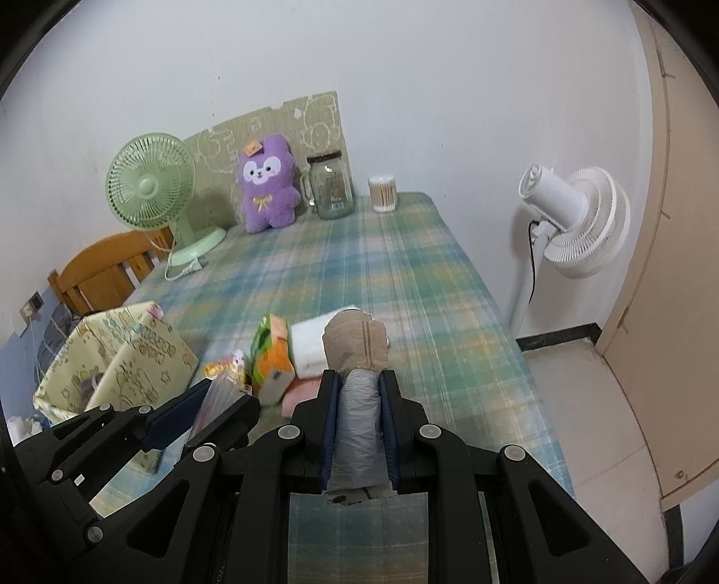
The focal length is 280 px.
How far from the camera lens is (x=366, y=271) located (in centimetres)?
38.1

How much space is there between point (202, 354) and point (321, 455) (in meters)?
0.30

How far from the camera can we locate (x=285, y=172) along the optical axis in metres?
0.54

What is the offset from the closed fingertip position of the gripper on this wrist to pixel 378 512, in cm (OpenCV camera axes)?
(1.4, 10.4, 2.4)

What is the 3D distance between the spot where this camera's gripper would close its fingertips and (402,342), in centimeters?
15.0

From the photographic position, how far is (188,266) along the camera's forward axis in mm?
494

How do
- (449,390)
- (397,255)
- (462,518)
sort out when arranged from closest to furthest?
(462,518), (449,390), (397,255)

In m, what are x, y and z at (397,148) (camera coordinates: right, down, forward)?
(0.093, -0.376, 0.565)

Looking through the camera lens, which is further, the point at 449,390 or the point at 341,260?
the point at 341,260

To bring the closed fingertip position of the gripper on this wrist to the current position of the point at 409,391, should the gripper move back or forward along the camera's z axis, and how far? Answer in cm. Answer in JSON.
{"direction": "forward", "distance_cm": 9.8}

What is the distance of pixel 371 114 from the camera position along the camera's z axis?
1.683 ft

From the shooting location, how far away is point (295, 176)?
1.892 feet

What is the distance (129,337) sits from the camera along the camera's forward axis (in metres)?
0.19

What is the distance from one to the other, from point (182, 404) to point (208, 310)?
30.2cm

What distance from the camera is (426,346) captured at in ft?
0.86

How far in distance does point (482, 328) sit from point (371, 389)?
0.20 metres

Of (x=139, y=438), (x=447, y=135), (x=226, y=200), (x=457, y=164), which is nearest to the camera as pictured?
(x=139, y=438)

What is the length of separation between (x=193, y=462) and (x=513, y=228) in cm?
84.3

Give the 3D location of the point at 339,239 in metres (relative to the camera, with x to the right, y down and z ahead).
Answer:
(-0.032, -0.123, 0.475)

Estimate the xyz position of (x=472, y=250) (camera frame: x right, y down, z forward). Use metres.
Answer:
(0.331, -0.168, 0.735)

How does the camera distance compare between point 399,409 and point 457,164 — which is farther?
point 457,164

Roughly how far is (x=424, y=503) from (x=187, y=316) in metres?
0.41

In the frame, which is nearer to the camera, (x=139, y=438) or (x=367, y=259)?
(x=139, y=438)

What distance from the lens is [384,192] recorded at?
1.707 ft

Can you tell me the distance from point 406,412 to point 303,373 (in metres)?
0.15

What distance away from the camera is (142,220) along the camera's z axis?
432mm

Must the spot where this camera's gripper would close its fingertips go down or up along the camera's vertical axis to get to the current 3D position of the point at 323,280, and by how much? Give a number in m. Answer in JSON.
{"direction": "up", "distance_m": 0.077}
